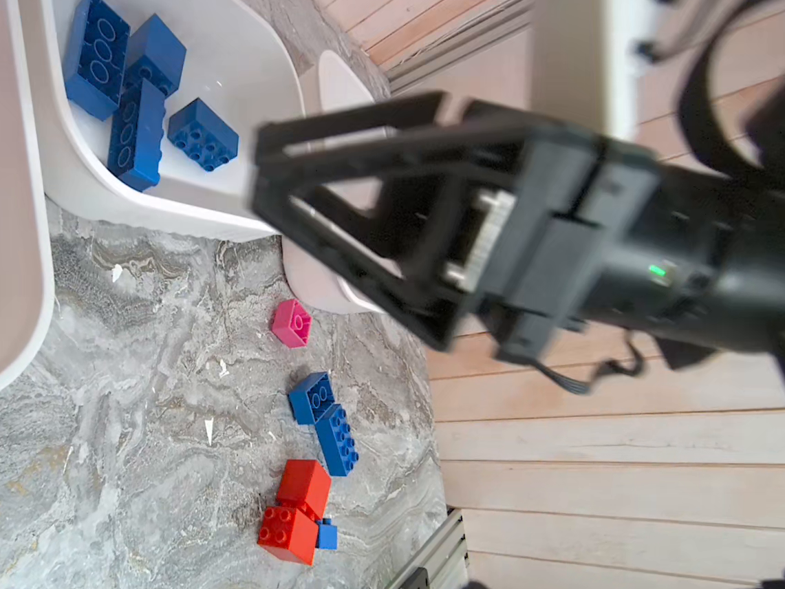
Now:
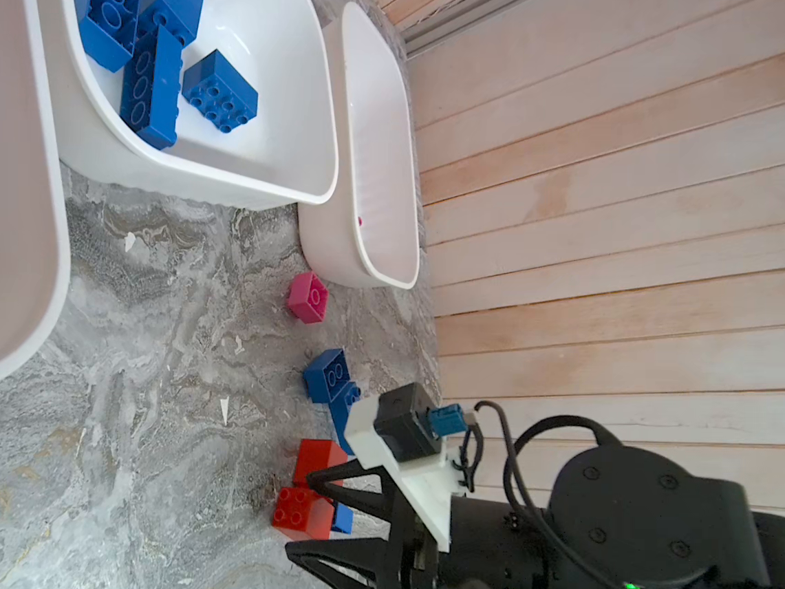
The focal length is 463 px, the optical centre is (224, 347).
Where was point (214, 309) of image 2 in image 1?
[198, 335]
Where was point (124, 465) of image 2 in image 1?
[110, 482]
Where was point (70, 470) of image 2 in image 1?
[57, 486]
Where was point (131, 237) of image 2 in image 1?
[118, 268]
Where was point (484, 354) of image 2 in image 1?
[475, 377]
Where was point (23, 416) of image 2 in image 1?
[13, 434]
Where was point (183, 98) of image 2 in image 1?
[168, 142]
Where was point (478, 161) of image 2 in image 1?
hidden
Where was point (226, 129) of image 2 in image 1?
[209, 168]
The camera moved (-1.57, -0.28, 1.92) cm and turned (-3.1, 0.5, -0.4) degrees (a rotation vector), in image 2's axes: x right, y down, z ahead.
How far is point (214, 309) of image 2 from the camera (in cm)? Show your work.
Match in image 1: (198, 335)
Lens distortion: small
With the camera's turn undone = (198, 335) rotated by (3.1, -0.5, 0.4) degrees = (194, 310)
Parallax in x = 194 - 214 = -20 px
Pixels from centre = 194 - 224 = -30 px
Depth = (focal length * move right - pixels from centre * move ahead) / parallax = (463 * (-1.57) - (-30) * 1.92) / (-20) = (-726.91 - (-57.6)) / (-20) = -669.31 / (-20) = 33.5 cm
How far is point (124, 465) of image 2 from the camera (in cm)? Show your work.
Match in image 1: (110, 482)
Lens distortion: small, but non-square pixels can throw off triangulation
Depth by eye ~ 27.2 cm
